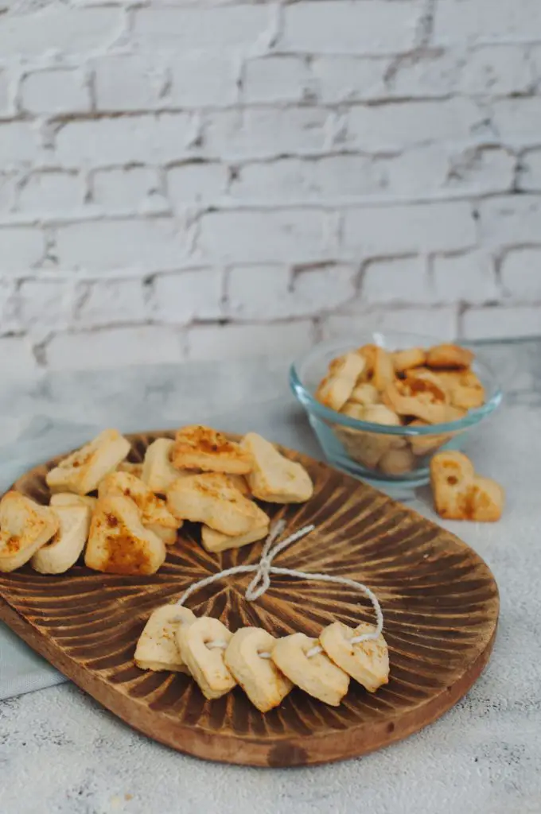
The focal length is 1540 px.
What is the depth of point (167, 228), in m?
1.01
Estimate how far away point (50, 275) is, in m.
1.01
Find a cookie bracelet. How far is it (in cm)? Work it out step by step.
Position in the image: (260, 647)
Endpoints: (140, 637), (387, 649)
Apparent size = √((387 - 140)² + (649 - 637)²) = 247 px
Actual size ≈ 11.3 cm
Depth = focal length × actual size / apparent size = 1540 × 11.3 / 247 = 70.5 cm
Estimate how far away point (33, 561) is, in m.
0.79
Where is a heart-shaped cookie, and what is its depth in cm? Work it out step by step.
Position in the image: (257, 668)
Endpoints: (239, 629), (274, 706)
Apparent size = √((274 - 239)² + (706 - 629)²) = 85 px
Actual size ≈ 3.8 cm
Depth = focal length × actual size / apparent size = 1540 × 3.8 / 85 = 68.8 cm
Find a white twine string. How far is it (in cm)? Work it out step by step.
Position in the image: (266, 582)
Endpoints: (194, 582), (378, 602)
Apparent size = √((378 - 194)² + (602 - 582)²) = 185 px
Actual size ≈ 9.5 cm
Depth = focal length × actual size / apparent size = 1540 × 9.5 / 185 = 79.1 cm
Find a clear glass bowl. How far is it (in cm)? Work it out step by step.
Position in the image: (382, 439)
Endpoints: (291, 388), (464, 440)
Apparent size = √((464 - 291)² + (440 - 388)²) = 181 px
Actual size ≈ 10.5 cm
Depth = focal length × actual size / apparent size = 1540 × 10.5 / 181 = 89.3 cm
